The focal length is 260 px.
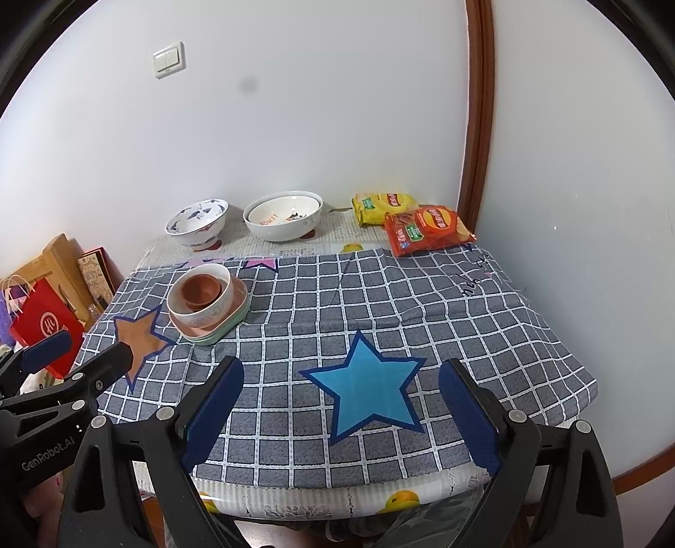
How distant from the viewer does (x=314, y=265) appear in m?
0.535

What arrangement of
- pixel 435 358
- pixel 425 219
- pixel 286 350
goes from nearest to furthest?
1. pixel 435 358
2. pixel 286 350
3. pixel 425 219

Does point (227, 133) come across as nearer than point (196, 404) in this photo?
No

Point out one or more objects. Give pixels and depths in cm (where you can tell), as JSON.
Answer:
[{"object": "red paper bag", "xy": [43, 326]}, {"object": "green plate", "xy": [207, 338], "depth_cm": 37.0}, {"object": "blue-patterned bowl", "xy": [197, 223]}, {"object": "pink plate", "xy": [240, 298], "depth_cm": 41.3}, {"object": "large white bowl", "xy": [283, 217]}]

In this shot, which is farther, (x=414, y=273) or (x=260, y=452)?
(x=414, y=273)

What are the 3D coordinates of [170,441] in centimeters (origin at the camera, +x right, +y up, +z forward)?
(-5.1, -4.9, 5.5)

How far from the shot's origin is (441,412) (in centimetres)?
28.5

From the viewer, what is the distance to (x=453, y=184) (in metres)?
0.732

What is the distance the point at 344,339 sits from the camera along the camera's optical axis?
393mm

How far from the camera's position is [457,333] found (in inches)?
15.08

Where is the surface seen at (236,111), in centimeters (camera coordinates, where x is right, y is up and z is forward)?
(-26.0, 42.3, 55.0)

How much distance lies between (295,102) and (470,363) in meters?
0.680

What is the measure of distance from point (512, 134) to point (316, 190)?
0.557 meters

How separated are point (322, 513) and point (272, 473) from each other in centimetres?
7.6

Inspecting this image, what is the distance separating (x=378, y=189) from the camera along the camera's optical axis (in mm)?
729

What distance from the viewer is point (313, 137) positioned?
24.55 inches

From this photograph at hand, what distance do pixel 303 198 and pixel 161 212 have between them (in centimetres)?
45.8

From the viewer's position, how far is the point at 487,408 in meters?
0.072
